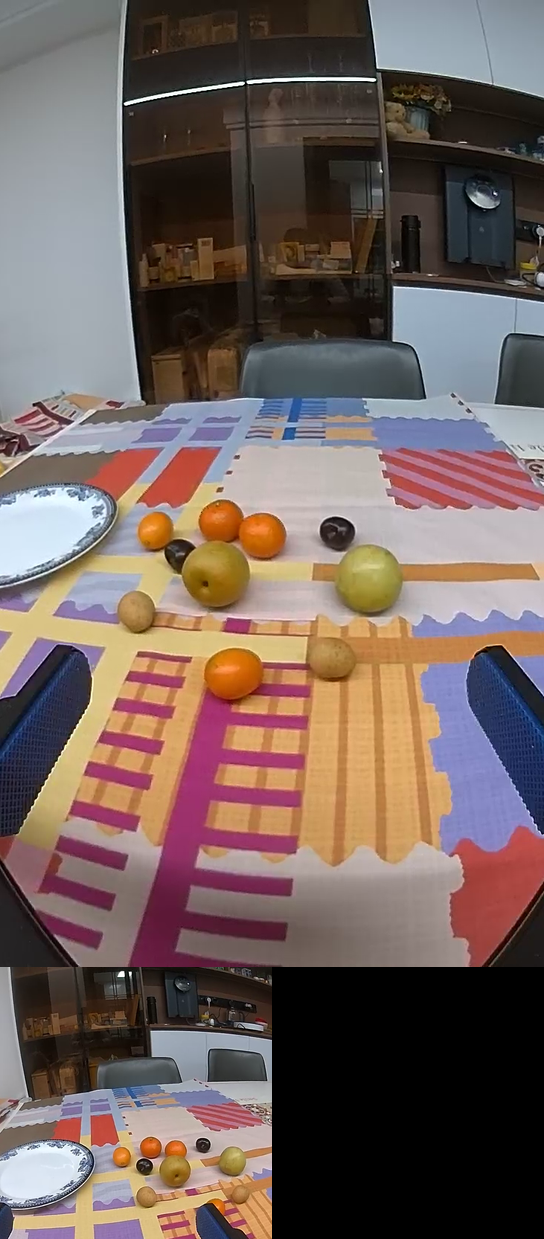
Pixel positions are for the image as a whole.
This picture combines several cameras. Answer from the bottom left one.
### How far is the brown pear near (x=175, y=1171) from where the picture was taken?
~30.9 cm.

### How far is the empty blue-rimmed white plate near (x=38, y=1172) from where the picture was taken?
~35.6 cm.

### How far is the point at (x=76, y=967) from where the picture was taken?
~125.5 cm.

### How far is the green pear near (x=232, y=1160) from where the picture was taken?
~33.4 cm.

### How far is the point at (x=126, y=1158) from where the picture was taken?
~37.2 cm.

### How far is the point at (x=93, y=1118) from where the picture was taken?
~59.8 cm.

